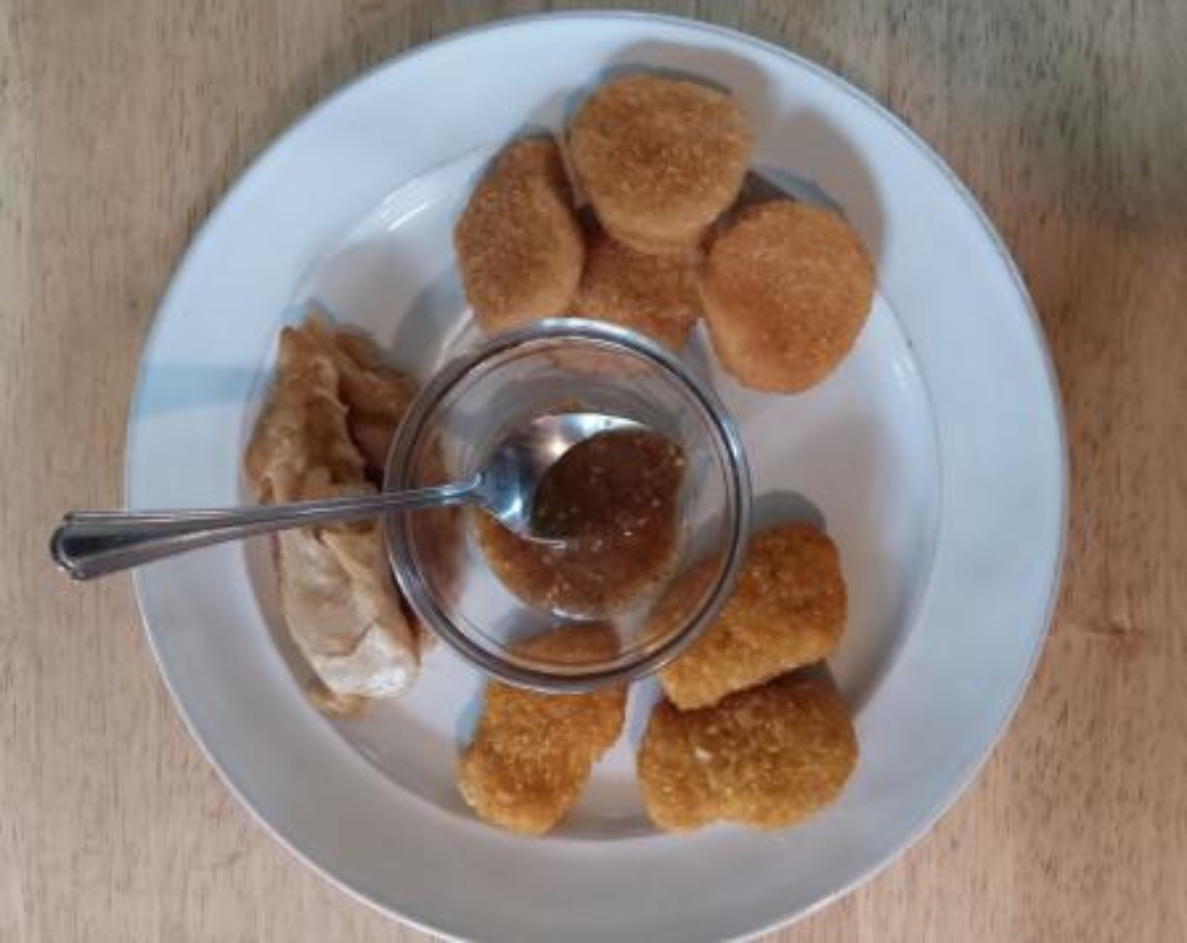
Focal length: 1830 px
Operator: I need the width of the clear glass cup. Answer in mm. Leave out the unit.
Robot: 96
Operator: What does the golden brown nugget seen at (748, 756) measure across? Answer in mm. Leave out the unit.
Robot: 36
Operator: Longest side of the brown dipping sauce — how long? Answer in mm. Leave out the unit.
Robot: 58
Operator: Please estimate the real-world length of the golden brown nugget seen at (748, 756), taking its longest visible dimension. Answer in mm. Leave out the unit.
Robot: 57
